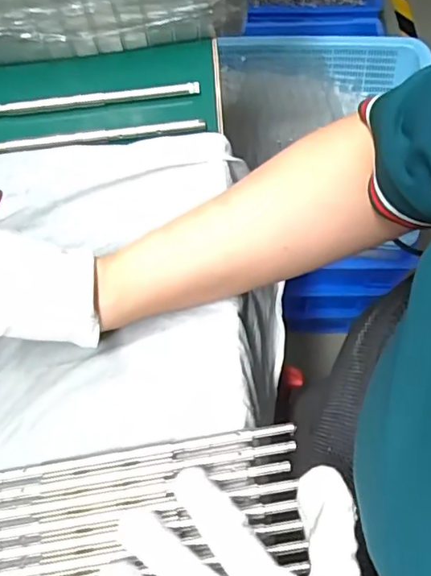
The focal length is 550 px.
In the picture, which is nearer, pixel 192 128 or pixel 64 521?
pixel 64 521

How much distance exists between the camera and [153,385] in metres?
0.326

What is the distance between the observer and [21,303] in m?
0.285

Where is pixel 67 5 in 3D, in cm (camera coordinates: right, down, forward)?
(-10.5, -20.0, 39.1)

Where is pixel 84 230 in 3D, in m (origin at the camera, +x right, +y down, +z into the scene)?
(-0.088, -0.039, 0.375)

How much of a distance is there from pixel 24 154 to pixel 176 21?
5.94 inches

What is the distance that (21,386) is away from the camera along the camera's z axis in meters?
0.334

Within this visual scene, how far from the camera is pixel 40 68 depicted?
0.433 metres

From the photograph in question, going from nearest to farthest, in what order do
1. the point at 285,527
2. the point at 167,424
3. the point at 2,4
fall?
1. the point at 285,527
2. the point at 167,424
3. the point at 2,4

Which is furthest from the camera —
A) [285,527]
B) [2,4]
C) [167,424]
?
[2,4]

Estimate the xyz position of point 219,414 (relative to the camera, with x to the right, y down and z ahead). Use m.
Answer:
(0.002, 0.074, 0.321)

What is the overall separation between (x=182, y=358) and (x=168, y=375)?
0.044 feet

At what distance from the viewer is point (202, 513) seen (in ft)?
0.931

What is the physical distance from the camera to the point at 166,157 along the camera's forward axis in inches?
15.28

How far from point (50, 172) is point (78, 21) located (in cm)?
11.6

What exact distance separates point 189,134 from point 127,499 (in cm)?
24.7

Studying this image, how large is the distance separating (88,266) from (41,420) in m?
0.095

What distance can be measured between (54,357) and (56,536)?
10.1 cm

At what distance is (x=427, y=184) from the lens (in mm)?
276

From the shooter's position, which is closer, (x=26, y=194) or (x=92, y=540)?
(x=92, y=540)

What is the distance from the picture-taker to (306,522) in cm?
28.3

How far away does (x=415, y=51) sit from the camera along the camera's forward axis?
2.469 feet
